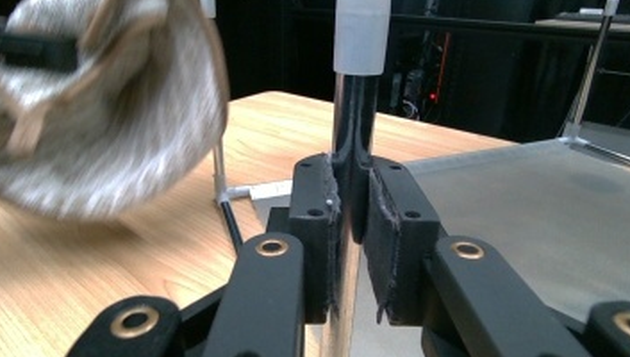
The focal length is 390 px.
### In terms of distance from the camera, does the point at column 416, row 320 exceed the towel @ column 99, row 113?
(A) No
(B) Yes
(A)

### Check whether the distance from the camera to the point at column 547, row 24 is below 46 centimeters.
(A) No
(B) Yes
(A)

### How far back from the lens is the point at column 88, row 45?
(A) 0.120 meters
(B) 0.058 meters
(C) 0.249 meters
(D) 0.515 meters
(C)

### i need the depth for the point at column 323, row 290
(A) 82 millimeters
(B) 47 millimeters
(A)

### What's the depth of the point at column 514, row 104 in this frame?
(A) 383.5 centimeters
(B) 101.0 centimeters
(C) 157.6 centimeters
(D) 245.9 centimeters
(C)

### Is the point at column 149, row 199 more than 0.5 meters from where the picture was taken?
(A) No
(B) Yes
(A)

